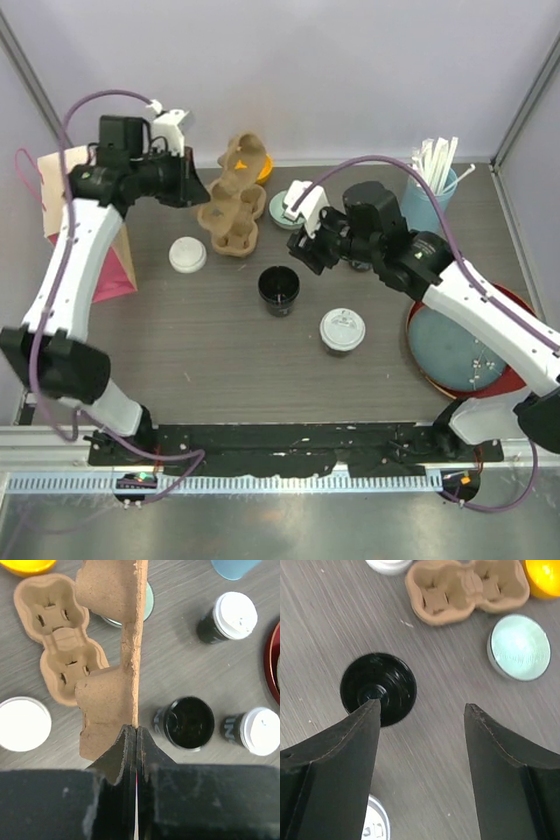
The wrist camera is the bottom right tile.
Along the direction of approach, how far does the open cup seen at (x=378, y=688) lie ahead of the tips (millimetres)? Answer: about 151 mm
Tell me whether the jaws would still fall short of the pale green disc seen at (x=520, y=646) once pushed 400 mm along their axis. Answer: no
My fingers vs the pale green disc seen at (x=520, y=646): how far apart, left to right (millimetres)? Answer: right by 163 mm
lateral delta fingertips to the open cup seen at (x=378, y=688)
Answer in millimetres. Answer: left by 65 mm
